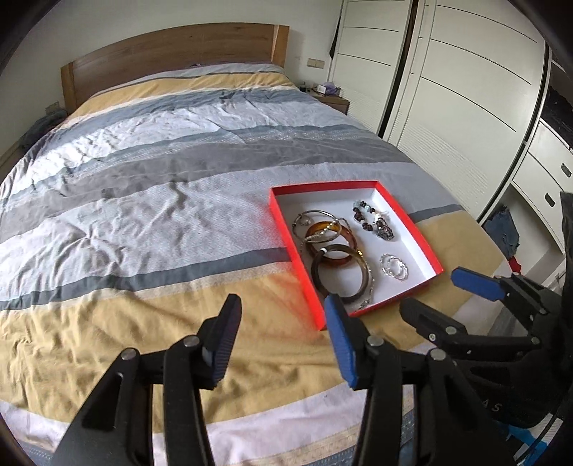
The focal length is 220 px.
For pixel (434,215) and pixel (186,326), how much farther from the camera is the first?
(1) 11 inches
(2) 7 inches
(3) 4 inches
(2)
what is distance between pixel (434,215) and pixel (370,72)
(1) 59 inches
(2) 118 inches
(1)
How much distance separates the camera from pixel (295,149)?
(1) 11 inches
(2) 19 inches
(2)
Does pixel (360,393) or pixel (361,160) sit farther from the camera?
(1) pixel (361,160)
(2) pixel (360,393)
(1)
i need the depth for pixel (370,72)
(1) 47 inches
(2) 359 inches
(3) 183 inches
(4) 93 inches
(1)
